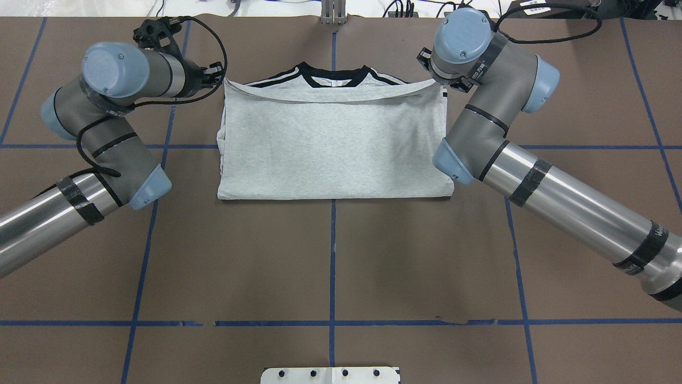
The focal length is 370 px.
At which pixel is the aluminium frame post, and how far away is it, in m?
(333, 12), 0.991 m
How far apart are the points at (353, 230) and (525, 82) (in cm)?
44.5
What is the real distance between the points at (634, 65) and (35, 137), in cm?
153.3
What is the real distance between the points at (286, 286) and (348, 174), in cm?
28.5
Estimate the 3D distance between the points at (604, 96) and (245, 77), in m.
0.928
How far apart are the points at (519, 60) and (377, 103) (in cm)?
42.7
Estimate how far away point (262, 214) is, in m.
0.837
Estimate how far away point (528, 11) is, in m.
1.089
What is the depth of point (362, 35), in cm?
102.4
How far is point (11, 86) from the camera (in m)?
0.938
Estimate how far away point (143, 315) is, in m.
0.760
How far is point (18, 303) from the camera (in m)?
0.759
